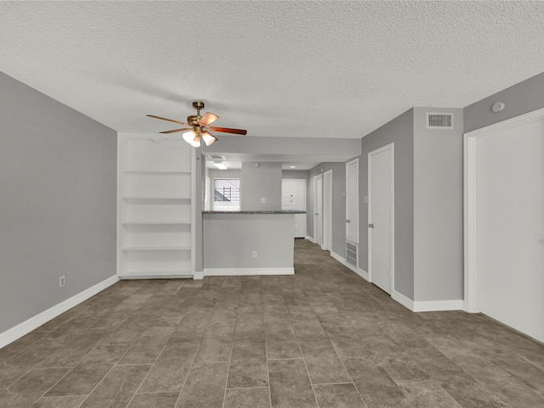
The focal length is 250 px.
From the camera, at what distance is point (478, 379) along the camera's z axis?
178 centimetres

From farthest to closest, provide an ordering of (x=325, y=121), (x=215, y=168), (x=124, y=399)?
1. (x=215, y=168)
2. (x=325, y=121)
3. (x=124, y=399)

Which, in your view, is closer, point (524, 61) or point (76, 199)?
point (524, 61)

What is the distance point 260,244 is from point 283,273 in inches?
25.7

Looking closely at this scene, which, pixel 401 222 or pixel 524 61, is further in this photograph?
pixel 401 222

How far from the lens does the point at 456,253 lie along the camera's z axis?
297cm

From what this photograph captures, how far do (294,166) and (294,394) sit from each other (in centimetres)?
598

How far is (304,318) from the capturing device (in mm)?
2738

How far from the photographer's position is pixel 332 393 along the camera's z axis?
164 cm

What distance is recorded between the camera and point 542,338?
7.38 feet

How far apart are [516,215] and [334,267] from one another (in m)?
2.93

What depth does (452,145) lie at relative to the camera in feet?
9.68

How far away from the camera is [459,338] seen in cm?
234

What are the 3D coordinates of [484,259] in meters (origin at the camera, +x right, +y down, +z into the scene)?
(2.37, 0.61, 2.82)

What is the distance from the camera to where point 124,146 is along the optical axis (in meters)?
4.05

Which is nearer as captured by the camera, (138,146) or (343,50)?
(343,50)

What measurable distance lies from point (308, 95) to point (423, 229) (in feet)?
6.67

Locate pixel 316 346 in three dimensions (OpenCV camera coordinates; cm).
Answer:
(39, 124, 219)

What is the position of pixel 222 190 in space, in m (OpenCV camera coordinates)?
(-1.66, -0.47, 8.37)

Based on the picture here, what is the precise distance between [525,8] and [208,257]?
4.37 meters

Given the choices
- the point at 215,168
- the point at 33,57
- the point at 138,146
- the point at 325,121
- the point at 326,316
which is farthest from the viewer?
the point at 215,168

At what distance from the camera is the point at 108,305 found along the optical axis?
10.1 feet

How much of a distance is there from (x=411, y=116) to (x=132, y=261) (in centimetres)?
463
